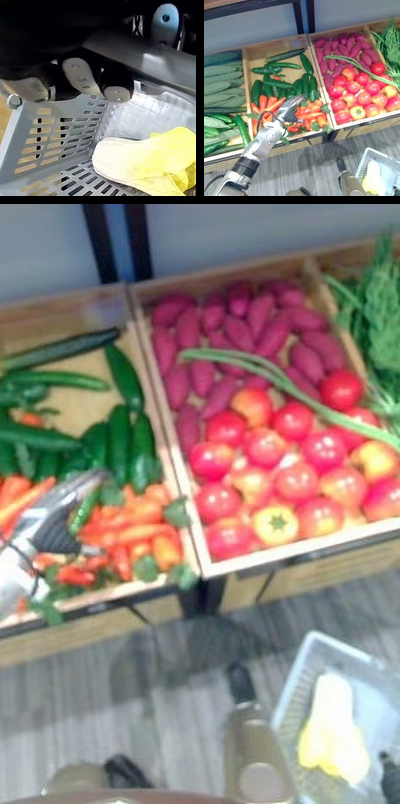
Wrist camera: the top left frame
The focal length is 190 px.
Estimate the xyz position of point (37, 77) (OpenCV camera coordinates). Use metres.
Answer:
(-0.026, -0.009, 0.084)

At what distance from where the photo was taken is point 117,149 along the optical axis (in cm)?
32.3

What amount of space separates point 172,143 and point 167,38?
0.877ft

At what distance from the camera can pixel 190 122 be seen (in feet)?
0.986

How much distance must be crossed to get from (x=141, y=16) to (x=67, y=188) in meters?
0.259

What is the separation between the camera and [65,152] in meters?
0.317

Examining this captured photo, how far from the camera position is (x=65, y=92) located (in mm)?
102

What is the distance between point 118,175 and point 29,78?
0.259 metres

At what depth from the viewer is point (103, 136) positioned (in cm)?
37.4

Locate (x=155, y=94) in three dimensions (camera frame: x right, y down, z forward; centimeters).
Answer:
(3.1, -0.2, 9.8)

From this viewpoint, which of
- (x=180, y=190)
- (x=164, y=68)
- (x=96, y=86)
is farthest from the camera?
(x=180, y=190)

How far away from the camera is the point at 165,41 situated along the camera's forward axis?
74mm

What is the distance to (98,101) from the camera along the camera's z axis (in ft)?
1.125

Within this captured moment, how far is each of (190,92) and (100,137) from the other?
32.4cm

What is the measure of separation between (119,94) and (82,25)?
0.129ft

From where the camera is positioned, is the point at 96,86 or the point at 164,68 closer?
the point at 164,68

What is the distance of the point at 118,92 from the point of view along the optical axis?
8.8 cm

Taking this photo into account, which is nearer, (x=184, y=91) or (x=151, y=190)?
(x=184, y=91)

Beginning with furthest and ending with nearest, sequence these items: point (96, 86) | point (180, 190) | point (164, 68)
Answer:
point (180, 190), point (96, 86), point (164, 68)

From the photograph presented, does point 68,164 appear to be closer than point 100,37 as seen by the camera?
No

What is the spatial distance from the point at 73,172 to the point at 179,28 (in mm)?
285

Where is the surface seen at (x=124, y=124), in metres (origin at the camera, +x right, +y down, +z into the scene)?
(0.051, 0.052, 0.356)

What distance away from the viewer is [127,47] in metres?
0.072
